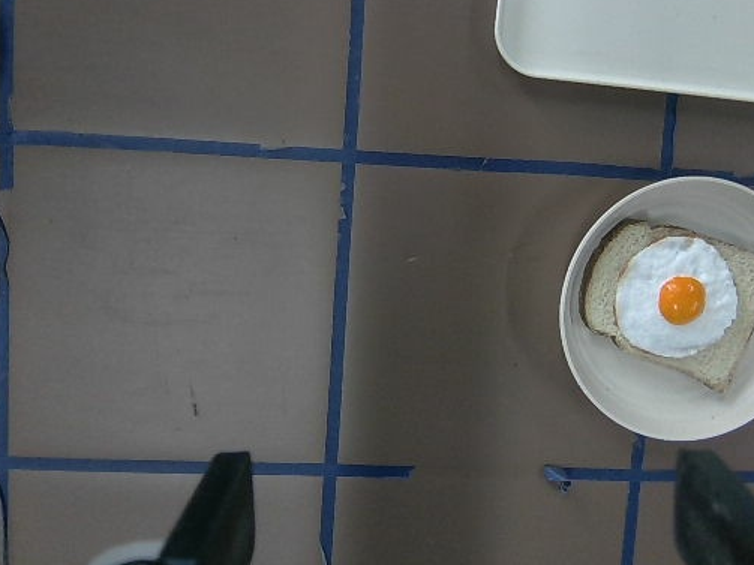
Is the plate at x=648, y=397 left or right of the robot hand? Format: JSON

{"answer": "right"}

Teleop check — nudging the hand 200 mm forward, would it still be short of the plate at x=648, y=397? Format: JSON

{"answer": true}

